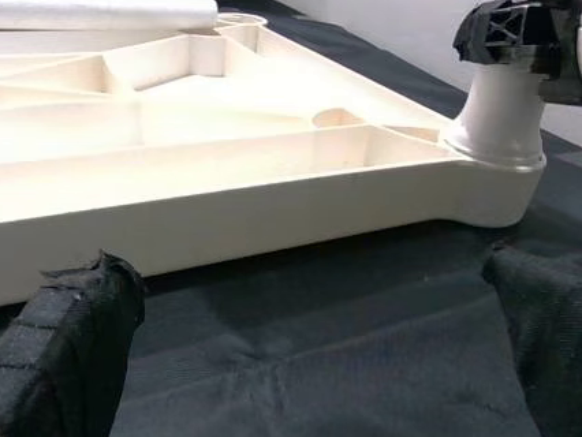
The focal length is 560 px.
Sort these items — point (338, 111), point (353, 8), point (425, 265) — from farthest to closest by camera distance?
point (353, 8) → point (338, 111) → point (425, 265)

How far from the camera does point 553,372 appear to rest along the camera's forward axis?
0.271 feet

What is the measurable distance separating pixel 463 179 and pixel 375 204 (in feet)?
0.186

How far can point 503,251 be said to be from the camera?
0.101m

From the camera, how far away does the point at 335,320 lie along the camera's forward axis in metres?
0.225

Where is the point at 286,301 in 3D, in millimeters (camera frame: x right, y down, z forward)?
(-2, 34, 233)

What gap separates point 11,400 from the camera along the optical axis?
6.0cm

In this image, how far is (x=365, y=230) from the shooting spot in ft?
0.909

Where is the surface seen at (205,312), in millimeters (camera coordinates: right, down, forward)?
(-34, 37, 221)

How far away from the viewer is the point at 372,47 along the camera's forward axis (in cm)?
70.5

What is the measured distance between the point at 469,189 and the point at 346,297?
10.4 cm

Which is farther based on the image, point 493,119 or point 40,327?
point 493,119

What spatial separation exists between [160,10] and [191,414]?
0.355 meters

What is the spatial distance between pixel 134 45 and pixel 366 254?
0.919 feet

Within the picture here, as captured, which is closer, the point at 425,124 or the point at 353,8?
the point at 425,124

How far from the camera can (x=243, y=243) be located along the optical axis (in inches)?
9.56

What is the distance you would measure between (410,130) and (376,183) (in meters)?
0.073

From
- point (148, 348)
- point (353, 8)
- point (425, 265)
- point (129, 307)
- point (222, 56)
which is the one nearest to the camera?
point (129, 307)

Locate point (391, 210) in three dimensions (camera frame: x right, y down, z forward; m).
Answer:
(0.050, -0.004, 0.279)

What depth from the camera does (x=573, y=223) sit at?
330mm

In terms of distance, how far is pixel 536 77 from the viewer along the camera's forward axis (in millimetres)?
273

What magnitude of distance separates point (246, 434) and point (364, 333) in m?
0.067

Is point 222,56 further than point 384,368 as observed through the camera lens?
Yes
